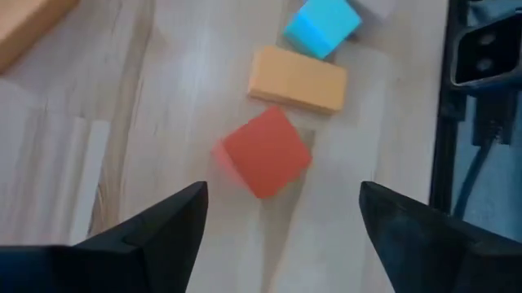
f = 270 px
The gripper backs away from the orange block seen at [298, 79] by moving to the left.
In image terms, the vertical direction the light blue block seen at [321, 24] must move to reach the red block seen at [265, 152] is down.
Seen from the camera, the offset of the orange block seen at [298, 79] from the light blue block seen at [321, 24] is 1.2cm left, 2.9cm down and 1.1cm forward.
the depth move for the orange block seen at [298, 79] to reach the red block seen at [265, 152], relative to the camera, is closer
